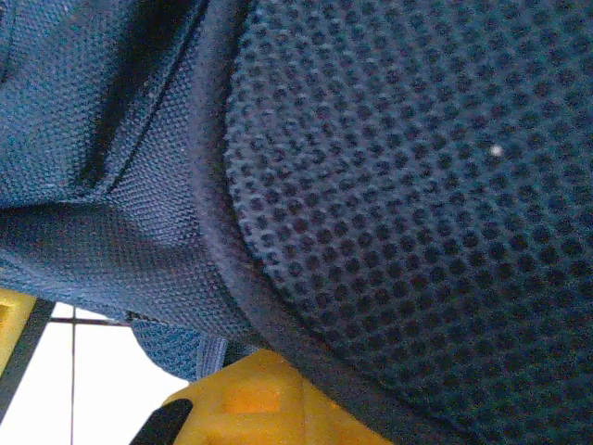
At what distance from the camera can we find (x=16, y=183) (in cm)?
7.5

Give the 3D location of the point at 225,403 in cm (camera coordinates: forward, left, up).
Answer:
(6.7, 1.3, -3.3)

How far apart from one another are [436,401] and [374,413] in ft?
0.04

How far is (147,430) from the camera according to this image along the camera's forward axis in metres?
0.06

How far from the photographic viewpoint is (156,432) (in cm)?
5.5

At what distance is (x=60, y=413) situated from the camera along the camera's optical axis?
0.23 m

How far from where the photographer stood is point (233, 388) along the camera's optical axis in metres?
0.07

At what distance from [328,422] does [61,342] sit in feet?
0.81

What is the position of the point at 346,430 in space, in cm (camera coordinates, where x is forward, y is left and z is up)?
(5.6, -0.8, -3.2)

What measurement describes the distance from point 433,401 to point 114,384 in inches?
8.25

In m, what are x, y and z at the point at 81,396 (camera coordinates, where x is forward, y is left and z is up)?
(0.226, 0.134, -0.106)

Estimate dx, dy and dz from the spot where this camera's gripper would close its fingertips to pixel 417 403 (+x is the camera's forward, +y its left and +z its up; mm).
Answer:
(-33, -18, 5)

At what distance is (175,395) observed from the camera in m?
0.07

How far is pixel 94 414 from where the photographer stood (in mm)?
218

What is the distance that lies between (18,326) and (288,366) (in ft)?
0.20

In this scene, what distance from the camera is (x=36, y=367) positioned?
25.0 cm

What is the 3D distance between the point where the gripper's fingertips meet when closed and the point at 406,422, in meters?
0.04

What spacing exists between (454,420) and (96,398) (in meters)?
0.23

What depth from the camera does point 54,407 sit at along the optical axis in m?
0.24

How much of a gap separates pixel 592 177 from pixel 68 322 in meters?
0.28
